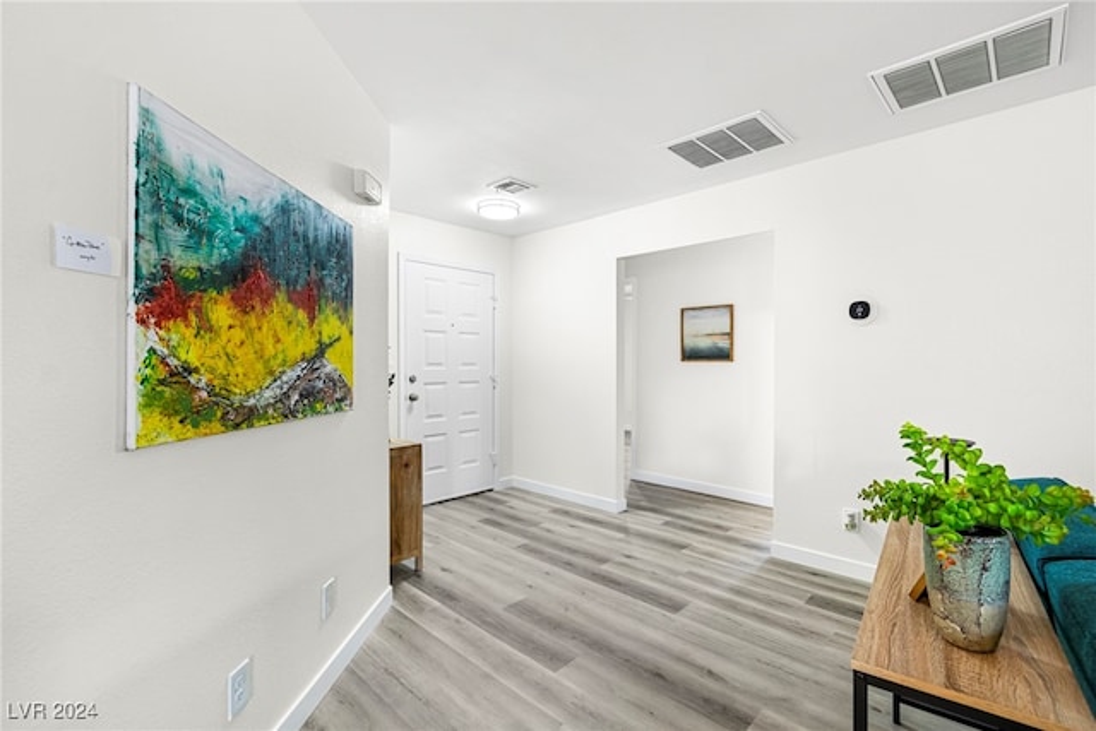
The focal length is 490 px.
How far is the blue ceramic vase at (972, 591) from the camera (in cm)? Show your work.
Edges: (970, 533), (971, 652)
Actual size ~ 24.7 cm
Size in pixels = sqrt((971 - 970)**2 + (652 - 533)**2) = 119 px
Depth = focal length * actual size / size in pixels = 490 * 24.7 / 119 = 101.7 cm
